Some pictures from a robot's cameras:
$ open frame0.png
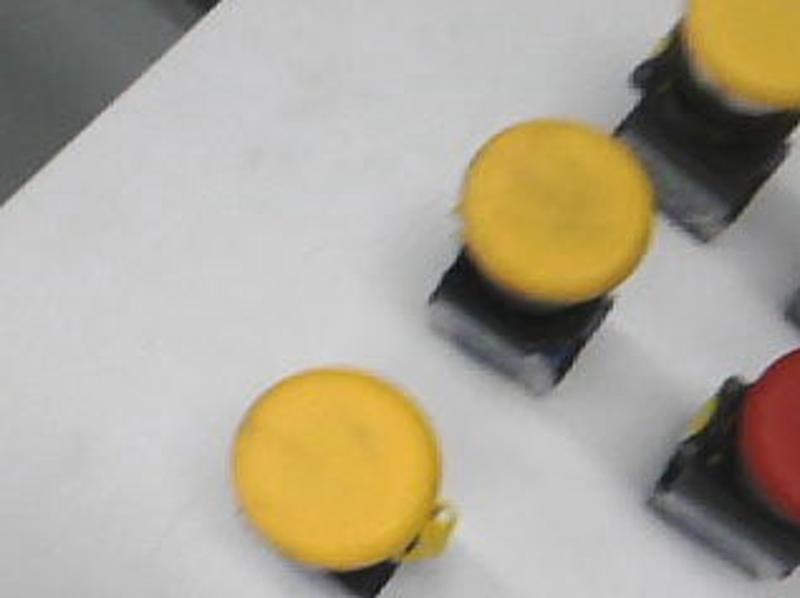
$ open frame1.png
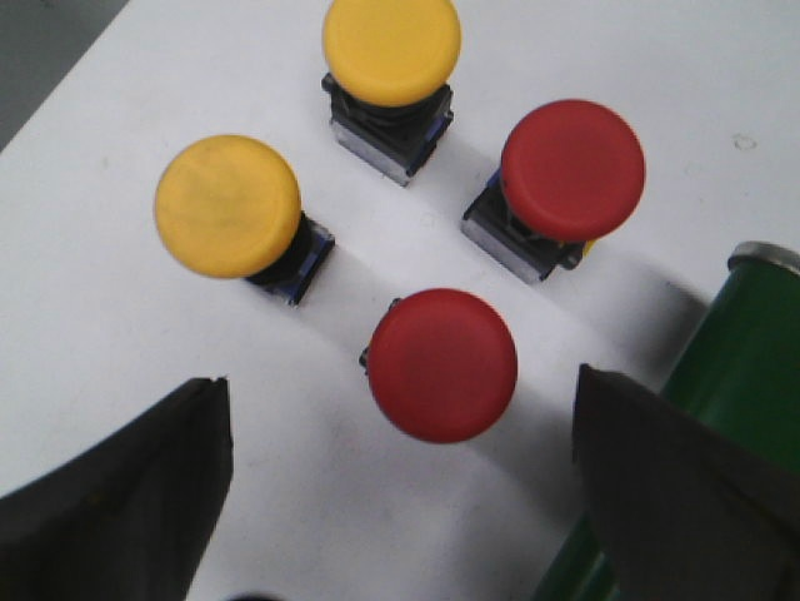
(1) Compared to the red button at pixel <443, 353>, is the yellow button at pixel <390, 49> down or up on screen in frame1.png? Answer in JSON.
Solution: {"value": "up"}
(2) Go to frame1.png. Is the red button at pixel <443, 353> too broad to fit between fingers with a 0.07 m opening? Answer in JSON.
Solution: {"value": false}
